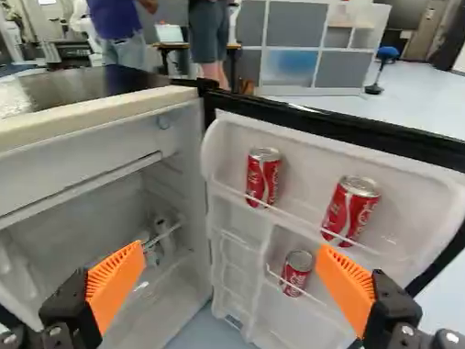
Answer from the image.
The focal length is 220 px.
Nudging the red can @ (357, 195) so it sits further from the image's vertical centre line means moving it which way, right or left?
right

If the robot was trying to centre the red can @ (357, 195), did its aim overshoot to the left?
yes

